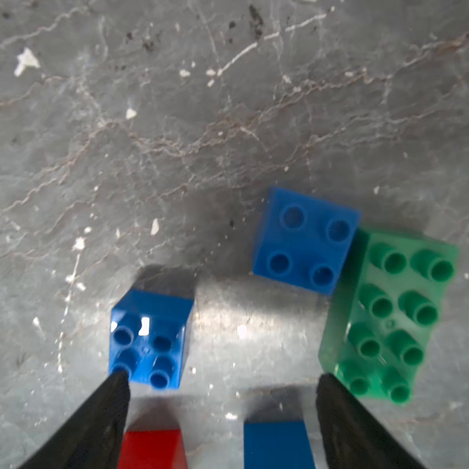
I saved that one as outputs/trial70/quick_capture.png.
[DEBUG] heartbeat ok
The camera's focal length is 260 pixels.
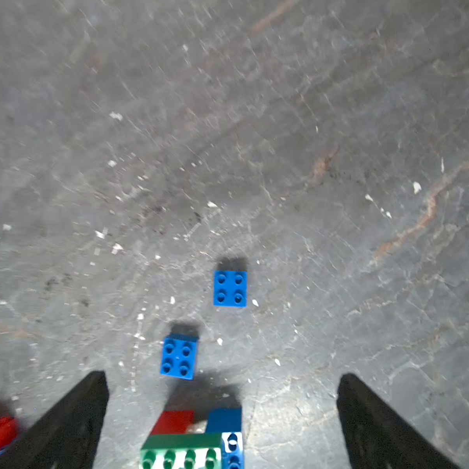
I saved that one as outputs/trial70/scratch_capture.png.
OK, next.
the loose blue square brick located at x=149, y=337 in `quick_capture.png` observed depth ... 0.11 m
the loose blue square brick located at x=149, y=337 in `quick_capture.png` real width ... 0.03 m
